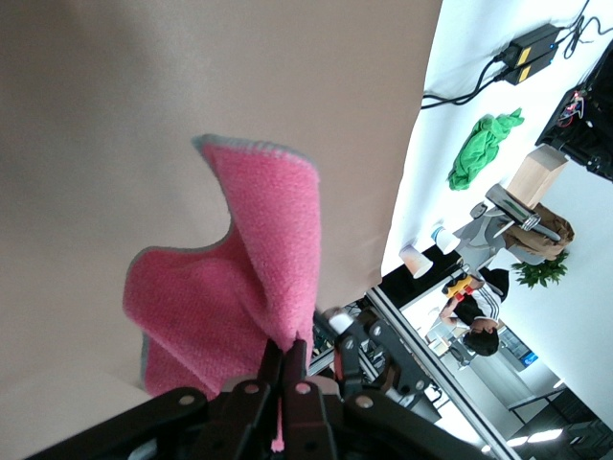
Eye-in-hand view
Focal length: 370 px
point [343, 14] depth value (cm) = 45.1
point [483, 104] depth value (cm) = 81.2
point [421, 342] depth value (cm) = 110.3
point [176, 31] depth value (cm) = 36.0
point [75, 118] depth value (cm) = 36.4
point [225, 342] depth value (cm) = 15.8
